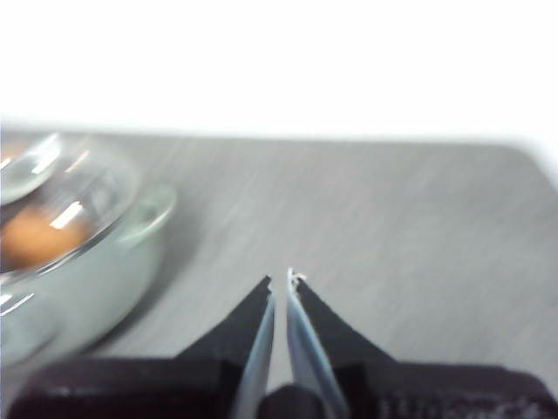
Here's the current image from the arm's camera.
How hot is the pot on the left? Can't tell from the photo.
What's the distance between the spot at (x=219, y=101) and the spot seen at (x=34, y=238)? 44.6 centimeters.
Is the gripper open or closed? The gripper is closed, or very nearly so.
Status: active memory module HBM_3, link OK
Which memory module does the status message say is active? HBM_3
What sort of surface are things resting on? They are on a flat grey surface.
